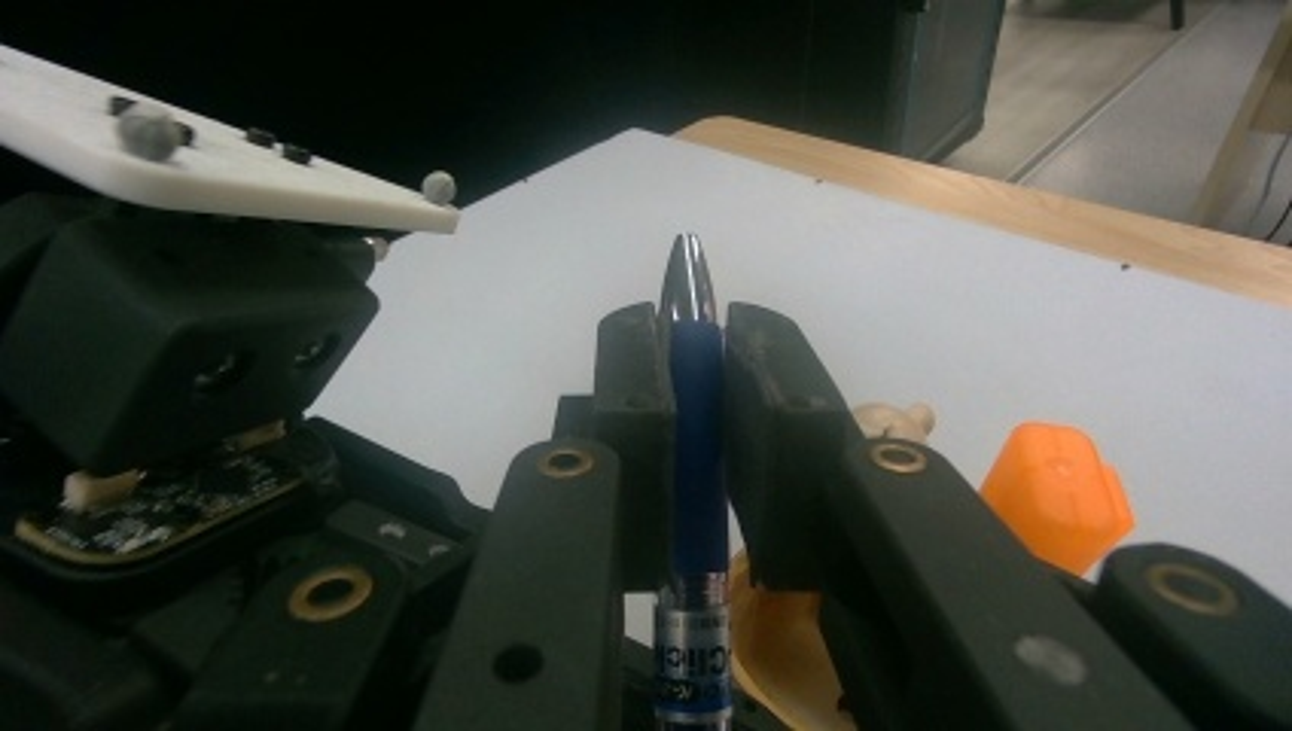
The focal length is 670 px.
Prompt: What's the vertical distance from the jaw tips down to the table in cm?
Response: 14.4 centimetres

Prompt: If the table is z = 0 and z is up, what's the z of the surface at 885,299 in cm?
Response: 0.0 centimetres

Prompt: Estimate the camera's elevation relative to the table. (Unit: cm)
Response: 22.2 centimetres

